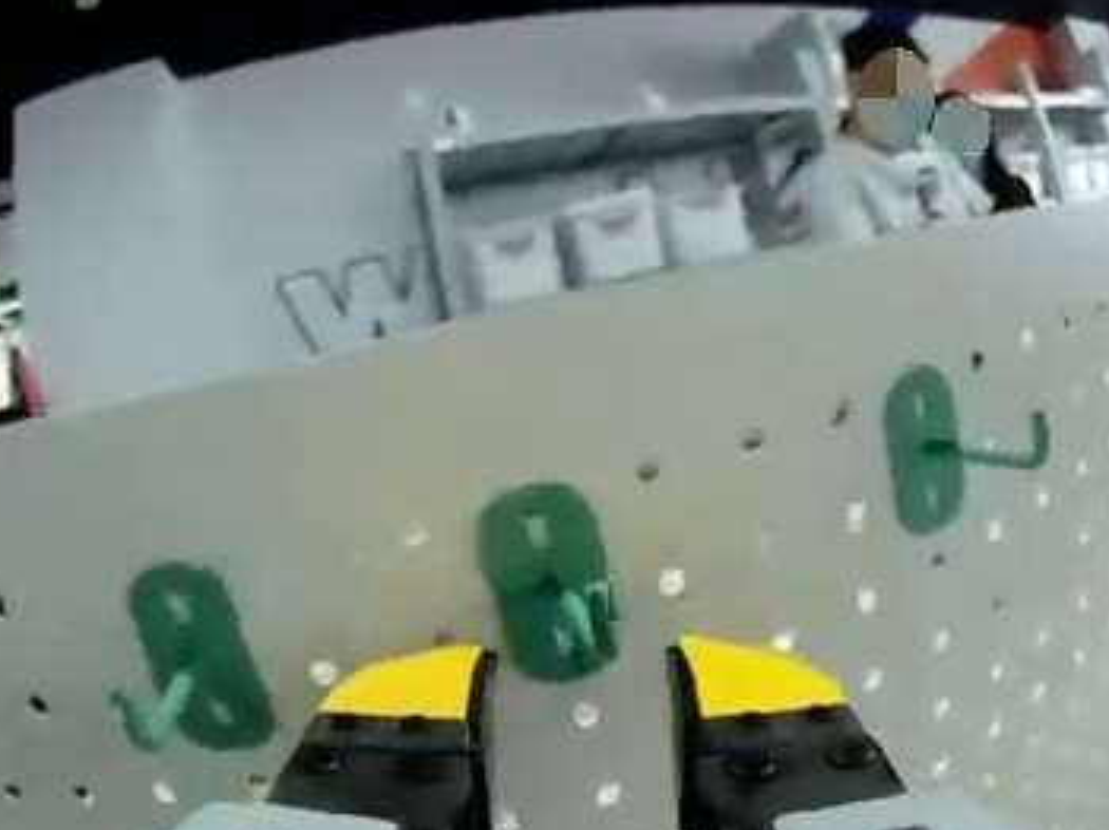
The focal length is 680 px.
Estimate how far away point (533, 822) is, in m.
0.128
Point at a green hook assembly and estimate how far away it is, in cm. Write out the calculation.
Position in the image: (540, 546)
Edges: (494, 596), (608, 568)
Size in pixels = √((608 − 494)² + (596 − 568)²) = 117 px
Physical size ≈ 2.4 cm
Distance from the camera = focal length × physical size ÷ size in pixels = 680 × 2.4 ÷ 117 = 13.9 cm
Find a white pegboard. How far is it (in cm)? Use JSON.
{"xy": [1059, 562], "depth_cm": 17.2}
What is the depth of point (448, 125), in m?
2.091
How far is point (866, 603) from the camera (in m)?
0.151
